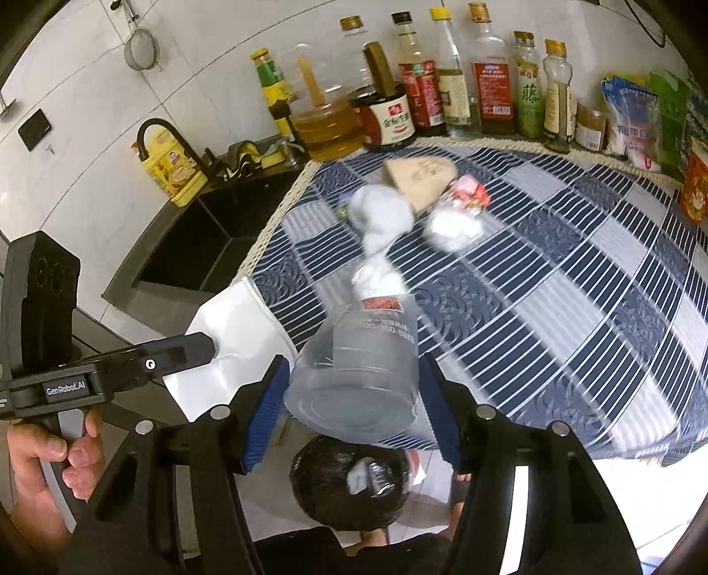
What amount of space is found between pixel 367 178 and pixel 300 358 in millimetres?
358

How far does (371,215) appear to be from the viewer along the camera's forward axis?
27.5cm

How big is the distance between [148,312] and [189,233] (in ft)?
1.04

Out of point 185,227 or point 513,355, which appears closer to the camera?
point 513,355

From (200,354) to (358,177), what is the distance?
36.5 centimetres

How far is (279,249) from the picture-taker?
357 mm

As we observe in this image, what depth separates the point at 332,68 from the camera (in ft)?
1.12

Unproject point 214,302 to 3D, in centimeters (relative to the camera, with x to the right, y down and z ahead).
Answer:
(-8.3, 0.5, 15.1)

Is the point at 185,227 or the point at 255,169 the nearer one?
the point at 255,169

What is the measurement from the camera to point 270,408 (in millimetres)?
88

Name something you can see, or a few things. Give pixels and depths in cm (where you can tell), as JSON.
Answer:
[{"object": "clear plastic cup", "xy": [359, 376]}, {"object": "black trash bag", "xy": [350, 482], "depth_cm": 50.8}, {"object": "desk", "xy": [575, 283], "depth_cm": 20.1}, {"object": "brown paper cup", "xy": [421, 177], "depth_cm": 29.0}]

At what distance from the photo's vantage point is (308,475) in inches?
19.66

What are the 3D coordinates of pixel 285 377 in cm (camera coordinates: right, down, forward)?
(-2.8, 3.5, 10.9)

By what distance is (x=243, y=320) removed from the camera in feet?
0.49

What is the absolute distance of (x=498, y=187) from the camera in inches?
11.88

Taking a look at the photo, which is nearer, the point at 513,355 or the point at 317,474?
the point at 513,355

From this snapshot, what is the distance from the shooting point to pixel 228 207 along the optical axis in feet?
2.17

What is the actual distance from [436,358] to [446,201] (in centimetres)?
16.8
